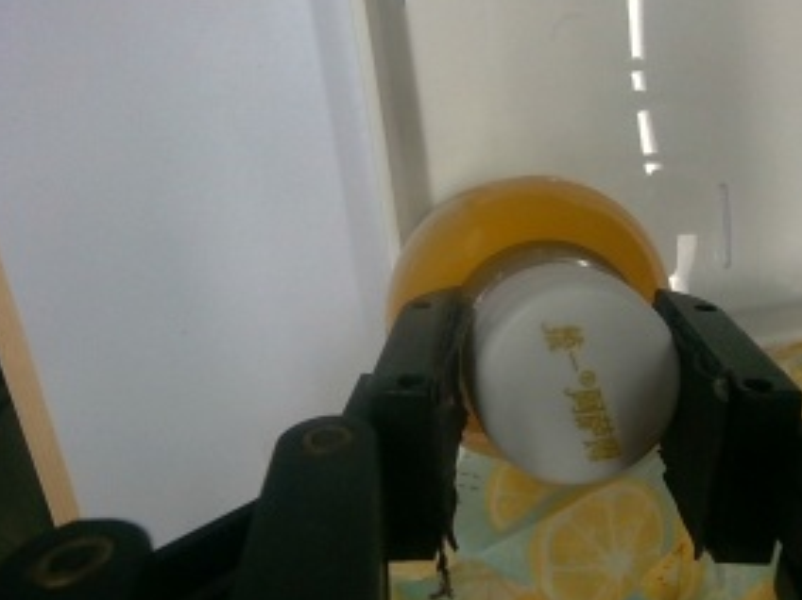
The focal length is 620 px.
Input: Please work out how wide the white cap is. In inches, please.
Output: 1.2 inches.
Input: Which lies at the greater depth: the bottle or the fruit-print cloth?
Output: The fruit-print cloth.
Input: Looking at this photo, what's the depth of the white cap in inches?
Output: 3.5 inches.
